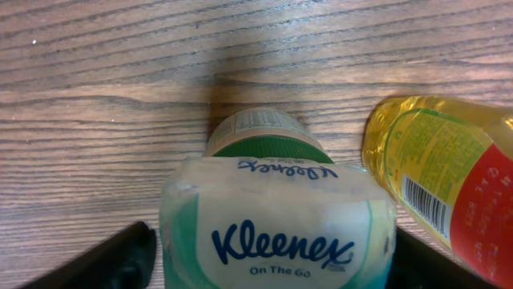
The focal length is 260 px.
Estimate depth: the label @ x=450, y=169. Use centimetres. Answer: 9.9
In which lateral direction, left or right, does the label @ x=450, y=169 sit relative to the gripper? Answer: right
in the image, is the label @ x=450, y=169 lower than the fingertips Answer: no
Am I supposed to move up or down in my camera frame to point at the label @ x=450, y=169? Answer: up
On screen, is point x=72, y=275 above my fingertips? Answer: no
